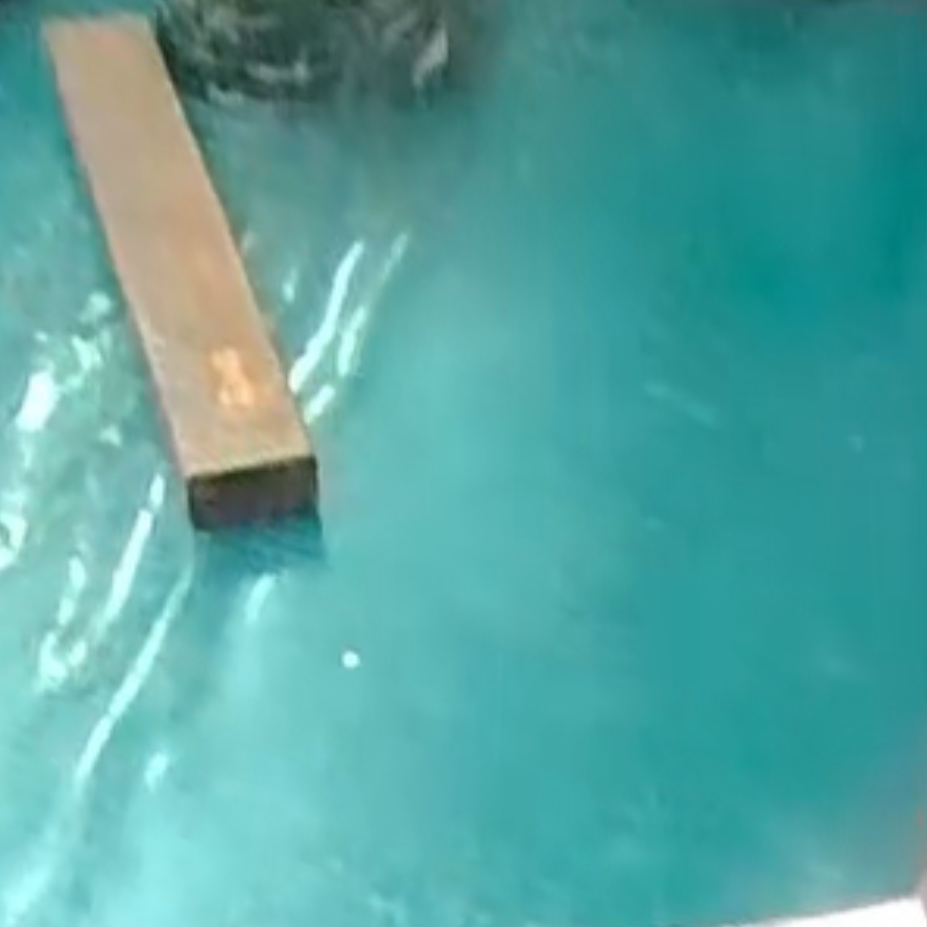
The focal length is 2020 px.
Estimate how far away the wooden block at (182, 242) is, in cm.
50.9
